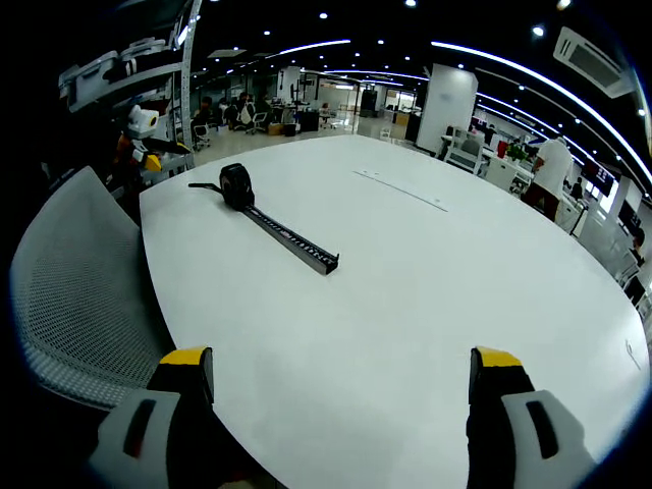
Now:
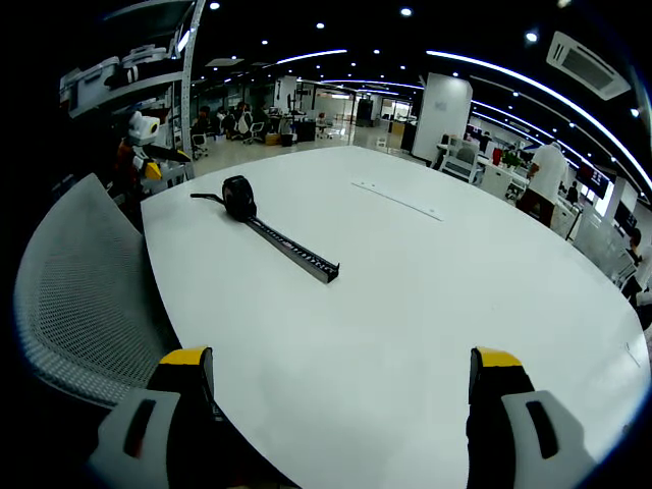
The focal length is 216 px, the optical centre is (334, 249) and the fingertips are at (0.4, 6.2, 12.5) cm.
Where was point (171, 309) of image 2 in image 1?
[165, 307]
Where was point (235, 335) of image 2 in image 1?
[231, 330]
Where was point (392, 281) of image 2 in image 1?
[395, 273]
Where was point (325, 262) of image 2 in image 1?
[324, 252]
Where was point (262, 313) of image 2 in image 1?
[258, 307]
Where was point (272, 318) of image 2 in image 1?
[268, 312]
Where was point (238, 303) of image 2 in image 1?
[234, 296]
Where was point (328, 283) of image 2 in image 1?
[327, 274]
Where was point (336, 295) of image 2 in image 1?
[336, 288]
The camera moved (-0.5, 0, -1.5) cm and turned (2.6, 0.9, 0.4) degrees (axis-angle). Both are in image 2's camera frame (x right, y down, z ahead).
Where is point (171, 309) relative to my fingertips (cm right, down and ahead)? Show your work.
Match in image 1: (165, 307)
Lens distortion: too large to triangulate
Estimated depth ≈ 23.5 cm
Right of the camera ≈ -23.2 cm
Down from the camera ≈ 8.4 cm
From the fingertips = (right, down, depth) − fingertips = (-23.2, 8.4, 23.5) − (0.4, 6.2, 12.5) = (-23.6, 2.2, 11.0) cm
Between the fingers? no
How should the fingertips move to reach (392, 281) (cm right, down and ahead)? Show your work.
Match in image 1: (395, 273)
Lens distortion: small
Without the rotation = (395, 273) rotated by (-2.6, -0.9, -0.4) degrees = (392, 282)
Disparity in y = 282 − 281 = 1 px, too small to triangulate
Estimated depth ≈ 32.8 cm
Right of the camera ≈ 9.1 cm
Down from the camera ≈ 5.0 cm
From the fingertips = (right, down, depth) − fingertips = (9.1, 5.0, 32.8) − (0.4, 6.2, 12.5) = (8.7, -1.2, 20.3) cm
Between the fingers? no
